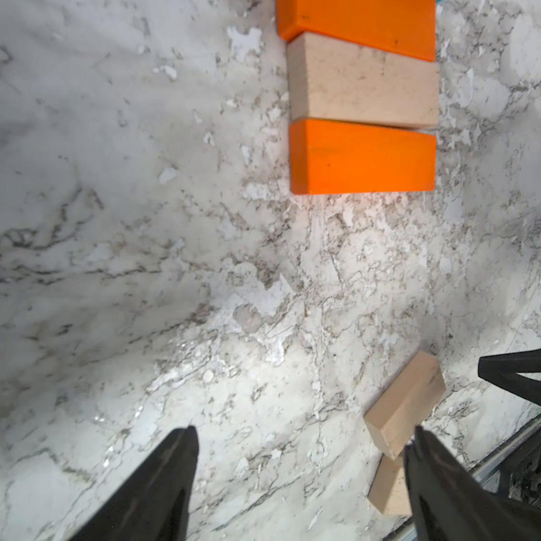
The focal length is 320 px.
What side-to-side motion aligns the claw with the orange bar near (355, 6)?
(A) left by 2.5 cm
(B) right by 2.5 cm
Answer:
B
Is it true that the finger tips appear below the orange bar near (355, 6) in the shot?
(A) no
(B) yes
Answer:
B
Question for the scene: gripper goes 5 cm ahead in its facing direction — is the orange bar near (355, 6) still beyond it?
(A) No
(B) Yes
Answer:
B
